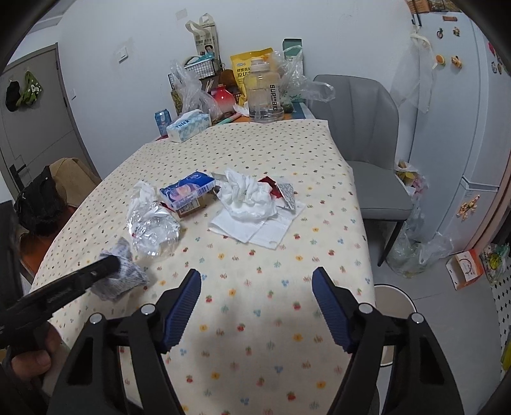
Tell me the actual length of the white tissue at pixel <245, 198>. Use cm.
I make the white tissue at pixel <245, 198> about 8.0 centimetres.
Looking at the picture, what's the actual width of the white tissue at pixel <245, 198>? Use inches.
Around 2.2 inches, I'd say.
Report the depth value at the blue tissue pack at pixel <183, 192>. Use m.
0.254 metres or so.
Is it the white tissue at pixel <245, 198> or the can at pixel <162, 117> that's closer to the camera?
The nearer one is the white tissue.
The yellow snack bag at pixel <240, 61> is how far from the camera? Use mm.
The camera is 647 millimetres from the yellow snack bag at pixel <240, 61>.
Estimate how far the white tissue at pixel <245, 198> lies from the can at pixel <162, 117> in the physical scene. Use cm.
68.2 centimetres
